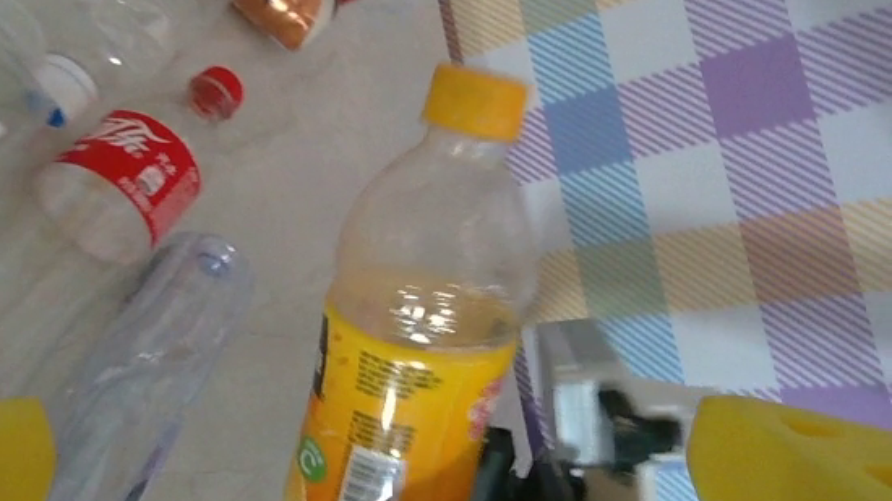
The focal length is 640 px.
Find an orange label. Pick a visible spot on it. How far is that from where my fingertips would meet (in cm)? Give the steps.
Where the fingertips would meet: pixel (369, 431), depth ≈ 9.3 cm
Orange label: pixel (385, 462), depth ≈ 20.2 cm
Ahead = object depth - fingertip depth = 20.2 - 9.3 = 10.9 cm
Right of the fingertips ≈ 0.6 cm
Down from the fingertips ≈ 5.2 cm
Distance = √(ahead² + right² + down²) = √(10.9² + 0.6² + 5.2²) = 12.1 cm
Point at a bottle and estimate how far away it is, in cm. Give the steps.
Position in the image: (432, 286)
Edges: (325, 311), (513, 354)
Apparent size = √((513 - 325)² + (354 - 311)²) = 193 px
Real size ≈ 6.1 cm
Depth = focal length × real size / apparent size = 640 × 6.1 / 193 = 20.2 cm
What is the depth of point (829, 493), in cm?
6.8
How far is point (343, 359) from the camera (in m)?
0.202
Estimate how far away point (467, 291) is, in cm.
19.3
